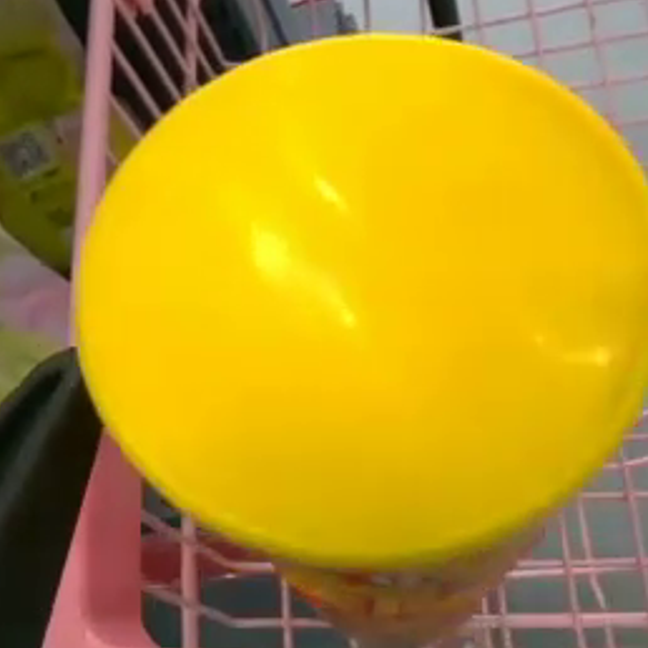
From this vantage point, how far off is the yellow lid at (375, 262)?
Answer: 8.7 cm from the camera.
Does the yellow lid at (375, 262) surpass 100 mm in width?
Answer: No.
